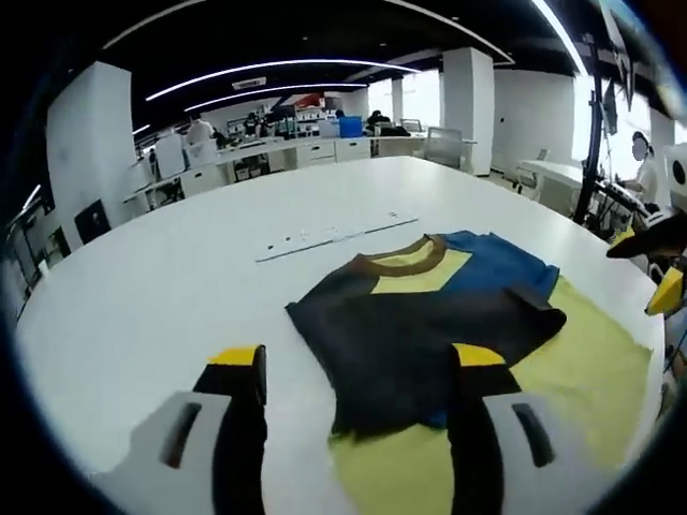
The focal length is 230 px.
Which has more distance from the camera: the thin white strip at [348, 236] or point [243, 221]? Point [243, 221] lies farther out.
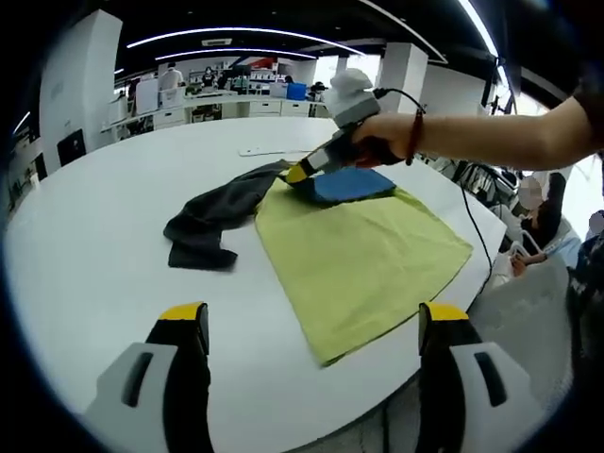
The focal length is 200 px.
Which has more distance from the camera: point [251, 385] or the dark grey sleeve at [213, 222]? The dark grey sleeve at [213, 222] lies farther out.
